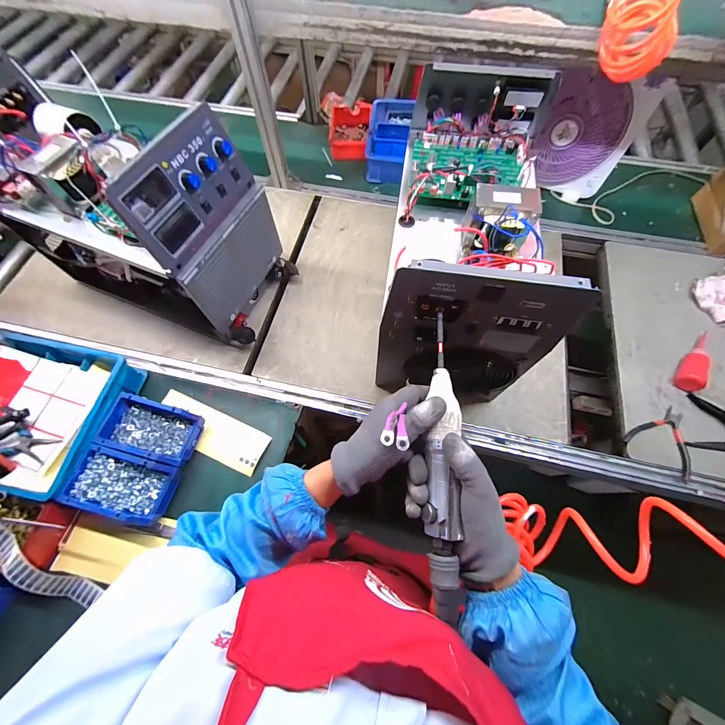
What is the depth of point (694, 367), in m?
0.69
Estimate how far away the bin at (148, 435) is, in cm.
62.8
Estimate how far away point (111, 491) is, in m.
0.55
